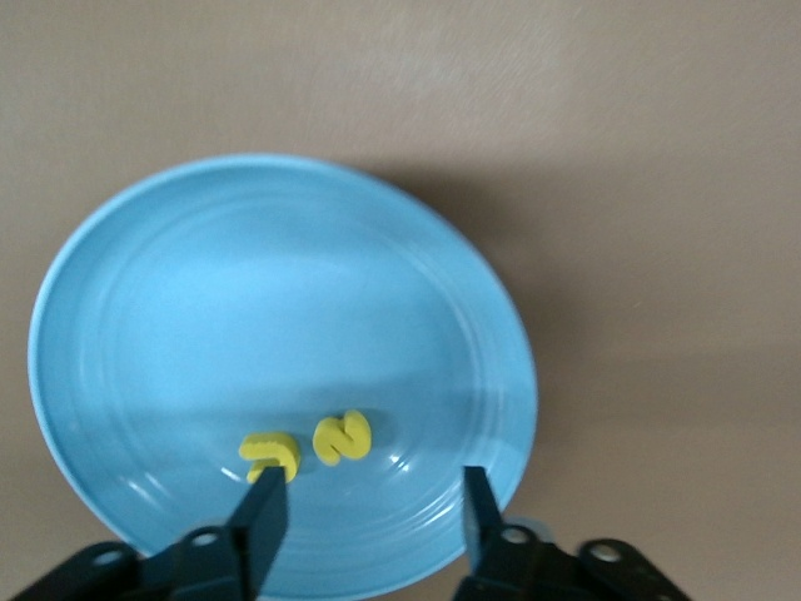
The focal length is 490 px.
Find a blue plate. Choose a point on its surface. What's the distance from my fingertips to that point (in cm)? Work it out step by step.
Where the fingertips would meet: at (373, 489), depth ≈ 16.4 cm
Blue plate: at (252, 288), depth ≈ 18.9 cm
Forward = object depth - fingertip depth = 18.9 - 16.4 = 2.5 cm
Right of the fingertips ≈ -4.9 cm
Down from the fingertips ≈ -6.9 cm
Distance = √(forward² + right² + down²) = √(2.5² + (-4.9)² + (-6.9)²) = 8.8 cm
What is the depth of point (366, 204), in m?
0.167
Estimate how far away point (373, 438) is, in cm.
20.9
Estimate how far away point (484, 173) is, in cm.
17.9
